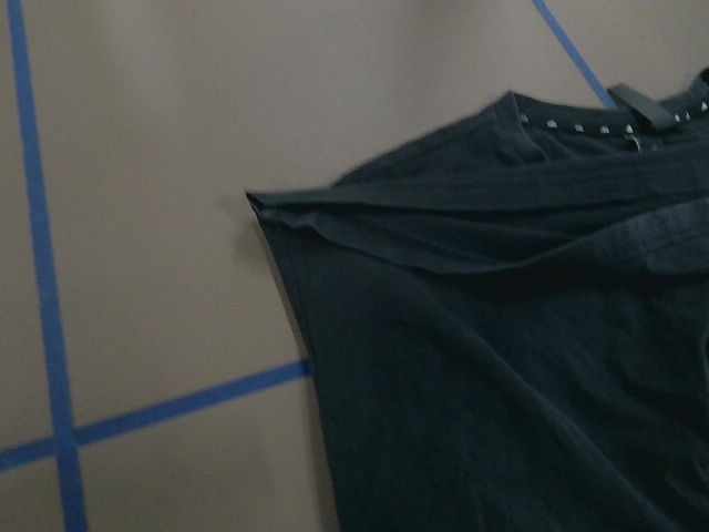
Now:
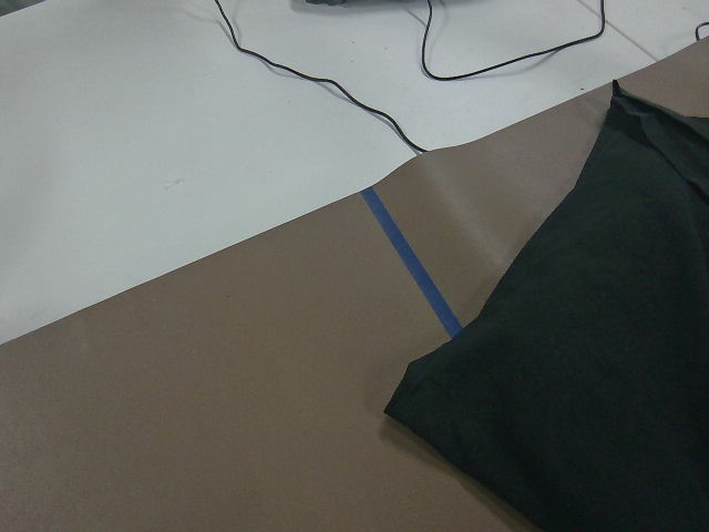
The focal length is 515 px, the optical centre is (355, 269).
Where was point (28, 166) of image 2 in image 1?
out of view
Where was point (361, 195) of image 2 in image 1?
out of view
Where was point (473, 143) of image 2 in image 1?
out of view
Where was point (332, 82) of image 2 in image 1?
out of view
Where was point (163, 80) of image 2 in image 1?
out of view
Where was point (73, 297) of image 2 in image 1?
out of view
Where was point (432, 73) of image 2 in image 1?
out of view
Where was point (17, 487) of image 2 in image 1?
out of view
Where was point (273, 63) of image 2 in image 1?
out of view
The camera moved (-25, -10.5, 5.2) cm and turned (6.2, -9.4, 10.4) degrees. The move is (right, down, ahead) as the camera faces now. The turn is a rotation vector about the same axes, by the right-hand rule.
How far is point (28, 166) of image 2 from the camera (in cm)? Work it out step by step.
Match in image 1: out of view, so can't triangulate
Depth ≈ 61.7 cm
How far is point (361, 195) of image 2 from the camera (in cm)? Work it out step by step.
Match in image 1: out of view, so can't triangulate
Depth ≈ 40.3 cm
